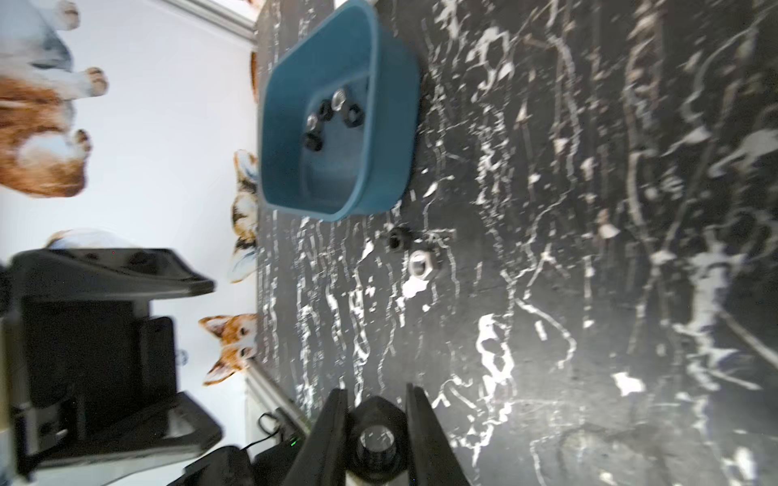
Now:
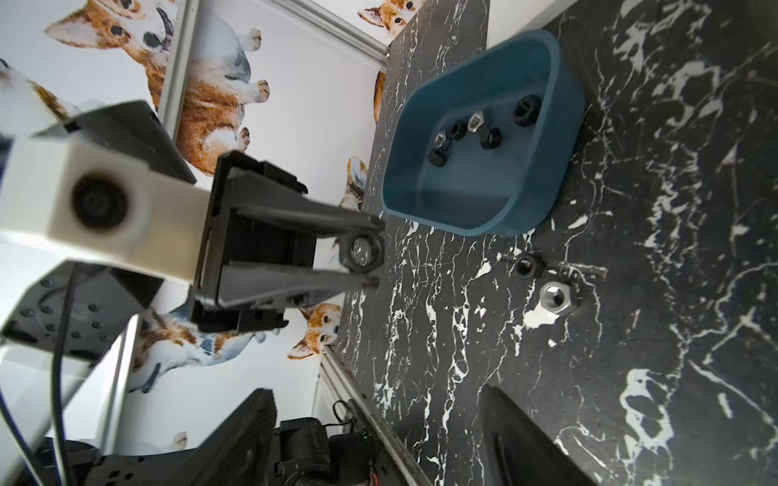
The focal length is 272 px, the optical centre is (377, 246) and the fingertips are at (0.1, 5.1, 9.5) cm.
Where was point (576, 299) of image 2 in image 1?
[436, 262]
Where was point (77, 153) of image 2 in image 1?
out of view
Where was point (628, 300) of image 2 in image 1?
[472, 255]
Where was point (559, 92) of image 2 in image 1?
[385, 62]
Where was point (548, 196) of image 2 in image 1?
[399, 168]
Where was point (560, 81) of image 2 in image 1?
[383, 51]
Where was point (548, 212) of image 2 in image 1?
[406, 184]
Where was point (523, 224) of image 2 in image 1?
[385, 199]
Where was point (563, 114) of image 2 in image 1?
[396, 85]
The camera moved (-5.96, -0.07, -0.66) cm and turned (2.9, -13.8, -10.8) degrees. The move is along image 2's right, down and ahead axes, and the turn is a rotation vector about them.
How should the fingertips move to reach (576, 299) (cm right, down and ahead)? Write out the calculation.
Same point in image 1: (436, 262)
Lens distortion: small
With the camera's turn undone = (436, 262) rotated by (-2.9, 13.8, 10.8) degrees = (504, 296)
Disparity in x = 504 - 576 = -72 px
Pixels from centre = 504 - 377 = 127 px
Depth = (focal length * move right - pixels from centre * move ahead) / disparity = (272 * (-5.96) - 127 * (-0.66)) / (-72) = (-1621.12 - (-83.82)) / (-72) = -1537.3 / (-72) = 21.4 cm
Right of the camera: about 15.7 cm
Down from the camera: about 3.9 cm
Offset = (right, down, depth) - fingertips = (15.7, 3.9, 21.4) - (0.1, 5.1, 9.5) = (15.6, -1.2, 11.9) cm
Is that point where the fingertips would close? no
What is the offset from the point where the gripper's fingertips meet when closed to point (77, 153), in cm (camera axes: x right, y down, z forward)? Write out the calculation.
Same point in image 1: out of view, so can't triangulate
Estimated depth: about 10.1 cm
Right of the camera: about -11.2 cm
Down from the camera: about -3.2 cm
Offset = (right, down, depth) - fingertips = (-11.2, -3.2, 10.1) - (0.1, 5.1, 9.5) = (-11.3, -8.3, 0.6) cm
Is that point where the fingertips would close? no
